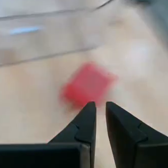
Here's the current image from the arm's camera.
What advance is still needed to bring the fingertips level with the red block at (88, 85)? 9.2 cm or so.
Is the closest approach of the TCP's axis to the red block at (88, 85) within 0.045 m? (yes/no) yes
